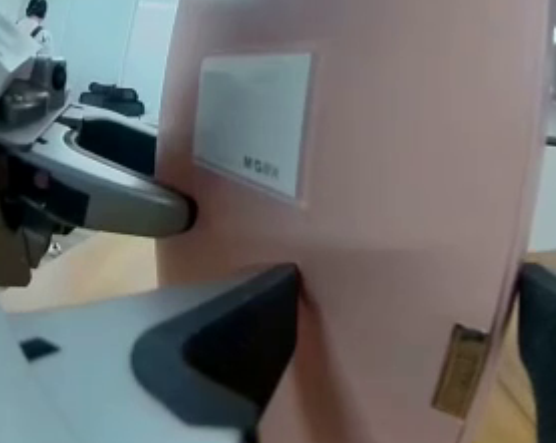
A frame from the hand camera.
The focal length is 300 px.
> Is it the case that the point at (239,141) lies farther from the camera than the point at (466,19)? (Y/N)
Y
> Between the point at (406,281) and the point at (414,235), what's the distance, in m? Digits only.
0.014
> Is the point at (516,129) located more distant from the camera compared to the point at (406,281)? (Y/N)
N
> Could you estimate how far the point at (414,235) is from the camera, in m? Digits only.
0.079
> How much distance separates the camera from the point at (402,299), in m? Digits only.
0.086
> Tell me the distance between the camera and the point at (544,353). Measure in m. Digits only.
0.062
